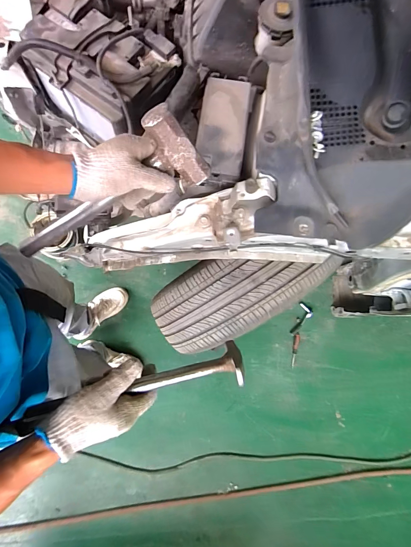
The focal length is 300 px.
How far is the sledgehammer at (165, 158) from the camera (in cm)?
43.7
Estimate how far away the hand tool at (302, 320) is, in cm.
135.9
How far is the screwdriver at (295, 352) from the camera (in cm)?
133.8
